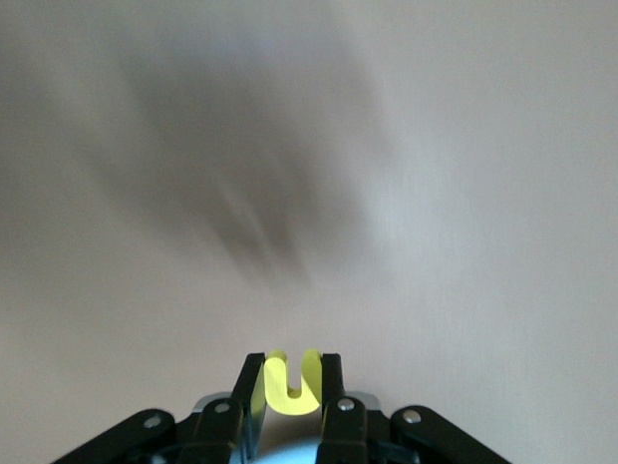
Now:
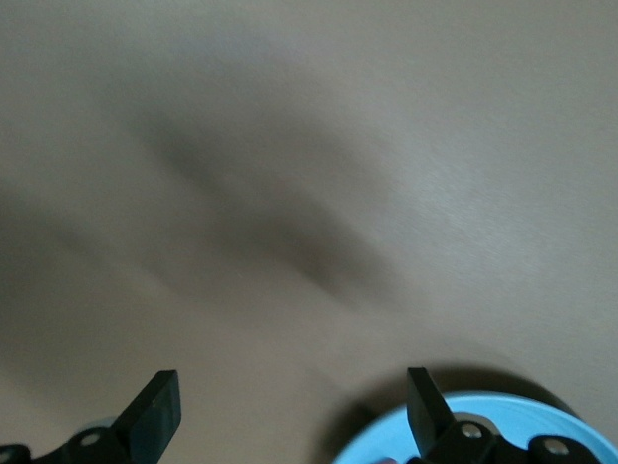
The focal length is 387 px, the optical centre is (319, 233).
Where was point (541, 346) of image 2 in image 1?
[456, 421]
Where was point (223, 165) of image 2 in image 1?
[250, 166]
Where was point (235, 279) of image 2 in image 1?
[218, 272]
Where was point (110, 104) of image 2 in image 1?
[160, 62]
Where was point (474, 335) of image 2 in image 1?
[407, 394]
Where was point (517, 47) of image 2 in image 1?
[546, 175]
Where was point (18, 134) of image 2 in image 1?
[51, 48]
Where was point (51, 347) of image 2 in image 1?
[7, 266]
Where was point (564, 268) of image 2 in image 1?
[501, 367]
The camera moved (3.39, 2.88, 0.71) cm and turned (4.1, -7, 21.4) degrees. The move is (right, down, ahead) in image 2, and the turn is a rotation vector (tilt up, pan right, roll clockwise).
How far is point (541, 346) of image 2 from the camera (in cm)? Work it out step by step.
In image 1: (456, 421)
Lens distortion: small
Without the rotation = (456, 421) rotated by (-4.1, 7, -21.4) degrees = (589, 390)
Shift in x = 589 - 541 = 48 px
Pixels from centre = 589 - 319 = 270 px
Depth = (focal length * move right - pixels from centre * move ahead) / shift = (387 * 3.39 - 270 * 0.71) / 48 = (1311.93 - 191.7) / 48 = 1120.23 / 48 = 23.3 cm
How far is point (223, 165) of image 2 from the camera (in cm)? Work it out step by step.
In image 1: (250, 166)
Lens distortion: small
Without the rotation = (250, 166) rotated by (-4.1, 7, -21.4) degrees = (283, 215)
Shift in x = 283 - 223 = 60 px
Pixels from centre = 283 - 319 = -36 px
Depth = (focal length * move right - pixels from centre * move ahead) / shift = (387 * 3.39 - (-36) * 0.71) / 60 = (1311.93 - (-25.56)) / 60 = 1337.49 / 60 = 22.3 cm
